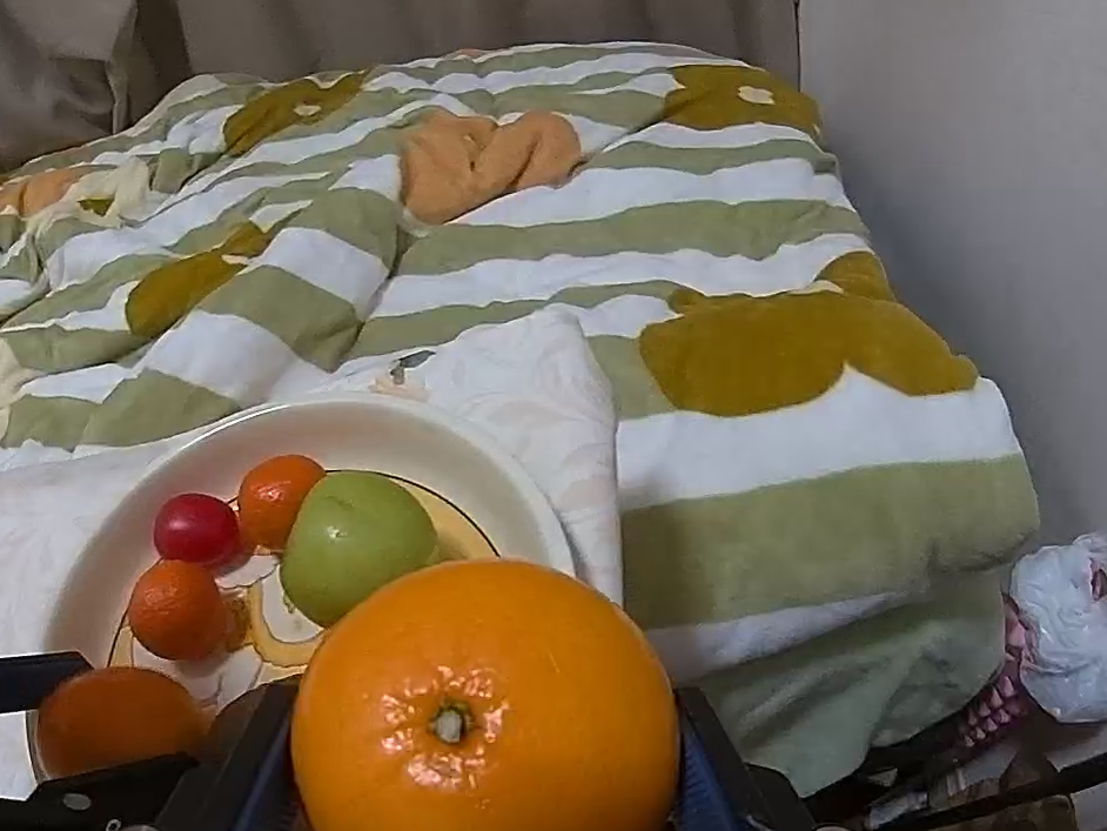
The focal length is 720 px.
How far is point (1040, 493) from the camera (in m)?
0.565
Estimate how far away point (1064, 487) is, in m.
0.524
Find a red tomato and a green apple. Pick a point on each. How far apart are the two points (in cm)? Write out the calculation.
Red tomato: pixel (194, 527), depth ≈ 26.0 cm
Green apple: pixel (363, 531), depth ≈ 21.5 cm
Gap across the image ≈ 7.4 cm
Depth gap = 26.0 - 21.5 = 4.5 cm
Straight-line distance = √(gap across the image² + depth gap²) = √(7.4² + 4.5²) = 8.7 cm
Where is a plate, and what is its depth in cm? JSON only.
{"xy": [481, 500], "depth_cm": 25.5}
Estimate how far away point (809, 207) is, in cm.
61.2
